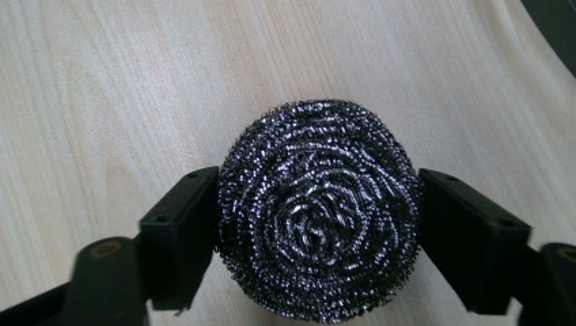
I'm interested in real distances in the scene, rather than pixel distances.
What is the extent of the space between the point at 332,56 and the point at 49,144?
0.114 metres

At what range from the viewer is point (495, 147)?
10.7cm

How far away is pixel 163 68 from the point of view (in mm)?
112

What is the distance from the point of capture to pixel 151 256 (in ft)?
0.202

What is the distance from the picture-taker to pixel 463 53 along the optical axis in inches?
4.25

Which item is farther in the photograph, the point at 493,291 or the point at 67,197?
the point at 67,197

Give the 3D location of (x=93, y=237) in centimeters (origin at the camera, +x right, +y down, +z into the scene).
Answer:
(-7.5, 2.8, 11.3)

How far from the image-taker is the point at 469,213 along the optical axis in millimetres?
69

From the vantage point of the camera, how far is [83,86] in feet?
0.372

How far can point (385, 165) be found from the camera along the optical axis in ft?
0.245

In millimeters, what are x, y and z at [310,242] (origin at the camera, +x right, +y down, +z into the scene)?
(6, 20, 73)

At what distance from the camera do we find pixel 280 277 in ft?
0.252

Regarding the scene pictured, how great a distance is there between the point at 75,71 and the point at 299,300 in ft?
0.385

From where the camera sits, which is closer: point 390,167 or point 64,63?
point 390,167

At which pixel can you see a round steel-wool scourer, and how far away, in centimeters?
(315, 209), 7.2 centimeters

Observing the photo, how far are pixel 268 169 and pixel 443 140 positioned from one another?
7.4 centimetres

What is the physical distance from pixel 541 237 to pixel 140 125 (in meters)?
0.154
